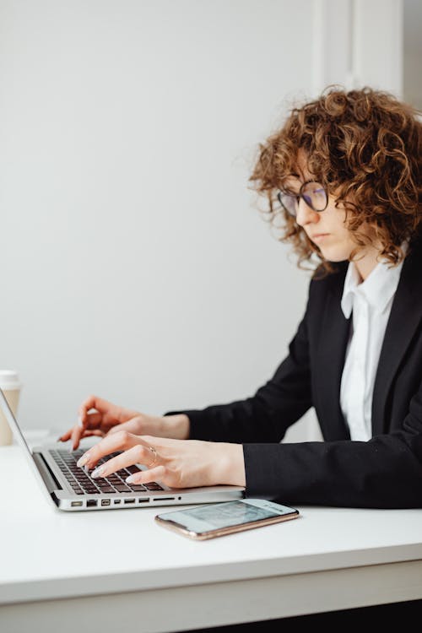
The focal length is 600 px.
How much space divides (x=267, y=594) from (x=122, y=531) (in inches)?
7.1

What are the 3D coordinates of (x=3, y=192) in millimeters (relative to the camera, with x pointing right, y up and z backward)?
(-580, 348, -1691)

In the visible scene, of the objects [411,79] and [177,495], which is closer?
[177,495]

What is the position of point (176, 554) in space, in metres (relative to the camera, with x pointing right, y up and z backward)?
(-0.03, -0.24, -0.61)

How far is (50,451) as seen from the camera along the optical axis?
1.11 meters

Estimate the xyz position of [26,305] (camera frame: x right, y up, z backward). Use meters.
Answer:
(-0.52, 0.03, -1.71)

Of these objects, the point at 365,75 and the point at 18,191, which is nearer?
the point at 18,191

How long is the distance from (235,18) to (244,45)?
87mm

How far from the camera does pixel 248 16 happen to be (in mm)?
1948

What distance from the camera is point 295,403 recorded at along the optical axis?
4.84 ft

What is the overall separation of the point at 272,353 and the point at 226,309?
219 mm

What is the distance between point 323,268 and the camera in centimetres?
147

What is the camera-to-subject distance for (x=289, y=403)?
4.81ft

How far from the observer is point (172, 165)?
185cm

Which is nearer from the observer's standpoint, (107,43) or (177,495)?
(177,495)

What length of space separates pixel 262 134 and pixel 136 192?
475mm

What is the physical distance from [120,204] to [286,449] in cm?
114

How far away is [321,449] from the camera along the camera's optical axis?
0.86 metres

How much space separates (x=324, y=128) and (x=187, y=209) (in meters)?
0.73

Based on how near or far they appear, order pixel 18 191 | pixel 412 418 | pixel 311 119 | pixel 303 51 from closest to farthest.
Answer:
pixel 412 418
pixel 311 119
pixel 18 191
pixel 303 51

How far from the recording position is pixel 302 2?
2.04 metres

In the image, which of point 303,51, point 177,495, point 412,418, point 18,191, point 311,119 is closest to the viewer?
point 177,495

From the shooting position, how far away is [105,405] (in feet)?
4.01
